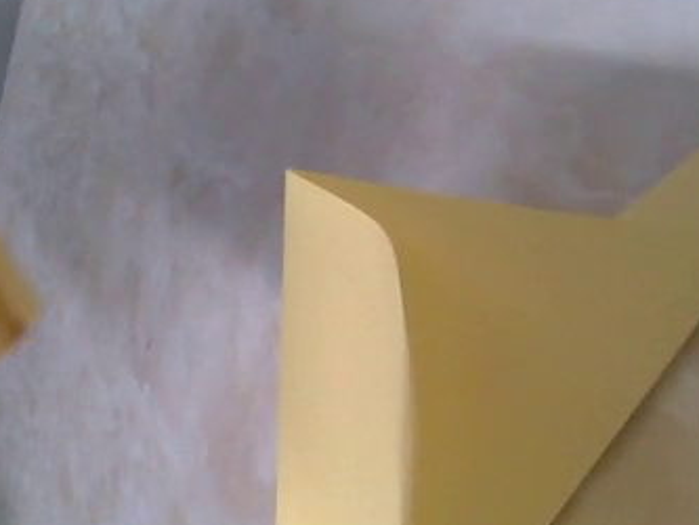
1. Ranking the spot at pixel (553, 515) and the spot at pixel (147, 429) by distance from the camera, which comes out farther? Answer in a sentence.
The spot at pixel (147, 429) lies farther out.
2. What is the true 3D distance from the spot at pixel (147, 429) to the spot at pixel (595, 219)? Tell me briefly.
approx 23.5 cm
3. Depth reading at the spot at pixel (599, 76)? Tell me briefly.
Roughly 16.3 cm.
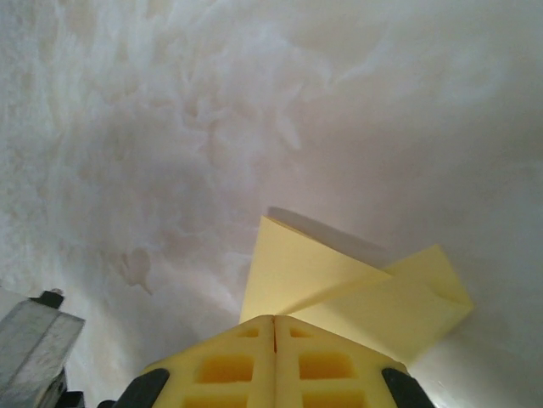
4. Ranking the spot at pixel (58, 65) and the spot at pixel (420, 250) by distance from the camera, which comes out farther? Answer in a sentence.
The spot at pixel (58, 65) lies farther out.
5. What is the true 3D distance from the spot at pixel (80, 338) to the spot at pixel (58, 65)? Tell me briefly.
approx 25.5 cm
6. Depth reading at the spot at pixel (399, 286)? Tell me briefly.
Roughly 10.2 cm.
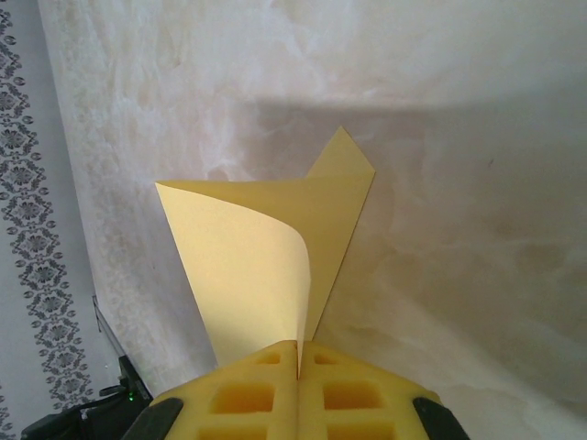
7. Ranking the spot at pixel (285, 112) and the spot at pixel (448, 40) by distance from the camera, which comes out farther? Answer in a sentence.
The spot at pixel (285, 112) lies farther out.
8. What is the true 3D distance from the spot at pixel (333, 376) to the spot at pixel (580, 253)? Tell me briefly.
approx 5.6 cm
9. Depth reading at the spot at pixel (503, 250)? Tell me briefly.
Roughly 8.3 cm.
